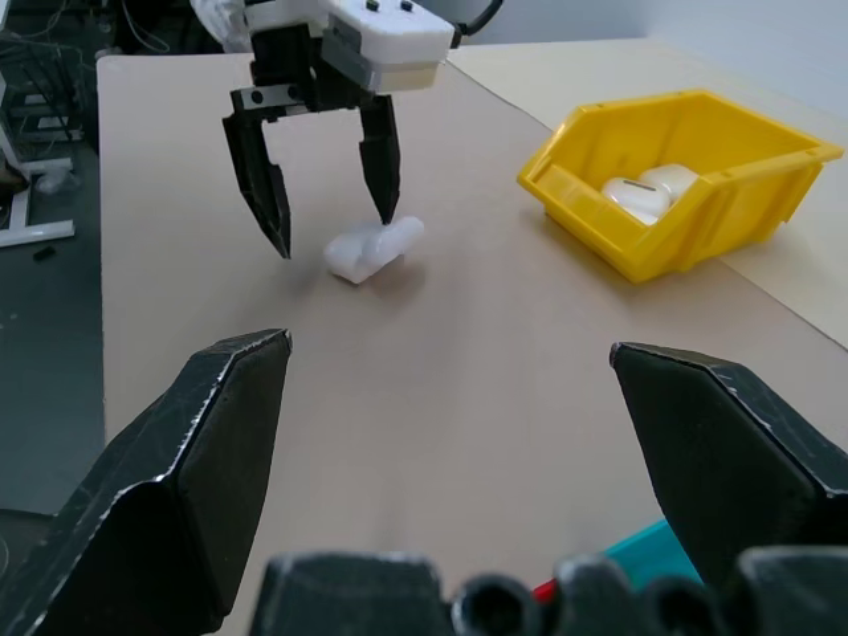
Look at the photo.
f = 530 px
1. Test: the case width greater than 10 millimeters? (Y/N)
Y.
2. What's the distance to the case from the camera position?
From the look of it, the case is 291 millimeters from the camera.
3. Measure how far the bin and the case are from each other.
The bin and the case are 283 millimeters apart.
